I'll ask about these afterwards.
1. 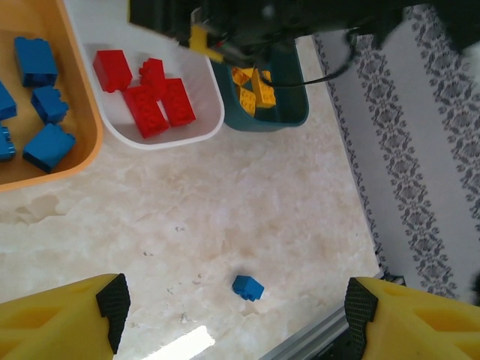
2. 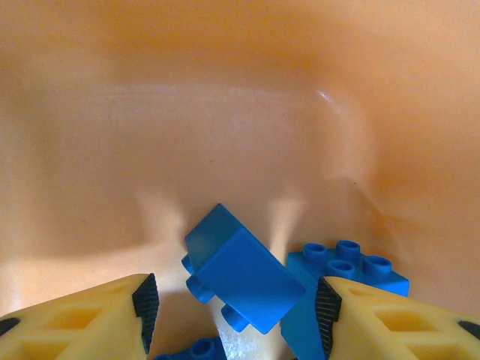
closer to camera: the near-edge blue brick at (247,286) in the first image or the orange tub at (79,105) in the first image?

The orange tub

